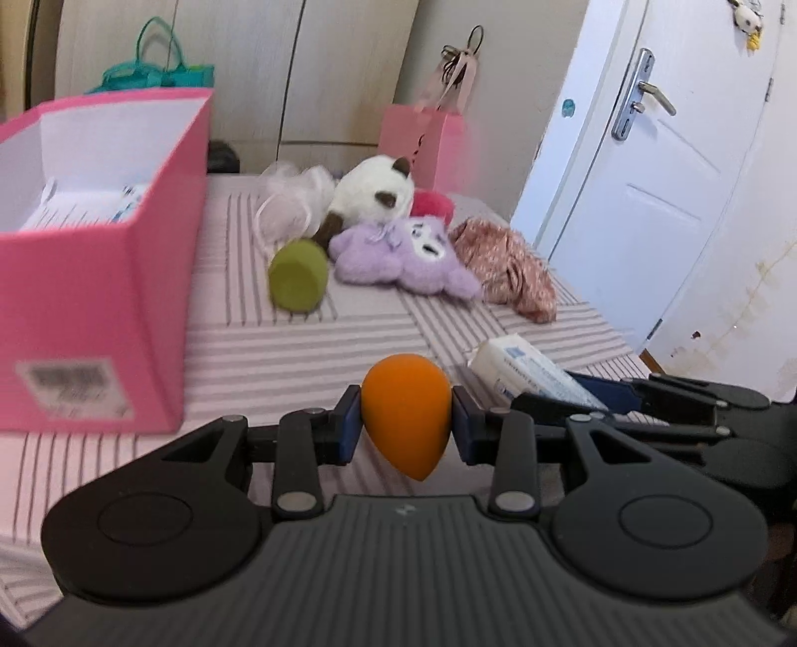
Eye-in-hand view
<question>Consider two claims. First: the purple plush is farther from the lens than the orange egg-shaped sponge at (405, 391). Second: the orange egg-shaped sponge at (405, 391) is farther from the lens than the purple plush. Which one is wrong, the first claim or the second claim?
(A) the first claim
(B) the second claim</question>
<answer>B</answer>
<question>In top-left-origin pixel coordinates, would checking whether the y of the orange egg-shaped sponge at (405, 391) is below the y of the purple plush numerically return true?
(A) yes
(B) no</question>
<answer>B</answer>
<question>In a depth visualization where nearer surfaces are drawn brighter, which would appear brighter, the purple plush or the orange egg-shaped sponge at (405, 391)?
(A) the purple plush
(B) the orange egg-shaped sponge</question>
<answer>B</answer>
